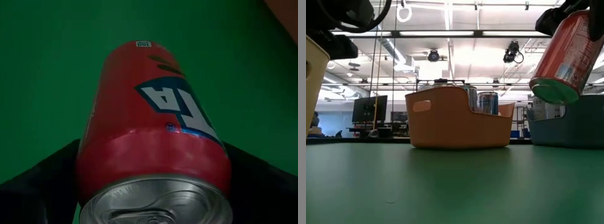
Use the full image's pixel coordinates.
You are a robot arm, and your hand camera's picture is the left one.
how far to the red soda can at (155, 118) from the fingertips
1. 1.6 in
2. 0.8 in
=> 1. 1.6 in
